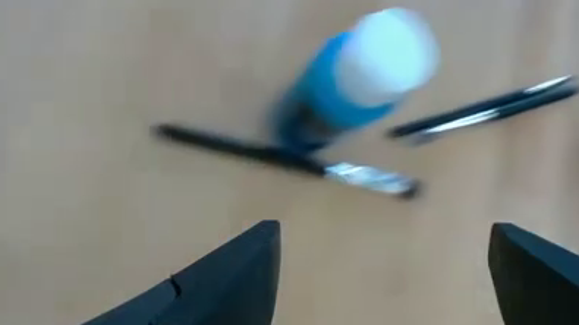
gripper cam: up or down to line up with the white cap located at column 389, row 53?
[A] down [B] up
B
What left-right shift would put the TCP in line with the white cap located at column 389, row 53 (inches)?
0.2 inches to the right.
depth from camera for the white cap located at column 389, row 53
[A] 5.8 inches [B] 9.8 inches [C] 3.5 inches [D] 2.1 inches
A
